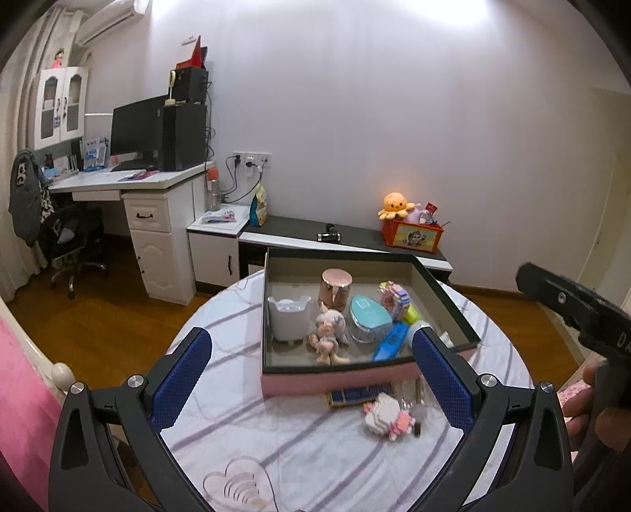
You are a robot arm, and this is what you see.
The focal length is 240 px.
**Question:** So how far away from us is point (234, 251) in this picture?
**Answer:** The range from the camera to point (234, 251) is 1234 mm.

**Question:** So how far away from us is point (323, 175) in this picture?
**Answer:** The range from the camera to point (323, 175) is 1384 mm.

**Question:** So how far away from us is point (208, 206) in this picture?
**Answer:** The range from the camera to point (208, 206) is 1374 mm.

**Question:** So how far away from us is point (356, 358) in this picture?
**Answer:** The range from the camera to point (356, 358) is 292 mm.

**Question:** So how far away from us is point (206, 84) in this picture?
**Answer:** The range from the camera to point (206, 84) is 1036 mm.

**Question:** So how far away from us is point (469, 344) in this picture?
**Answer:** The range from the camera to point (469, 344) is 249 mm.

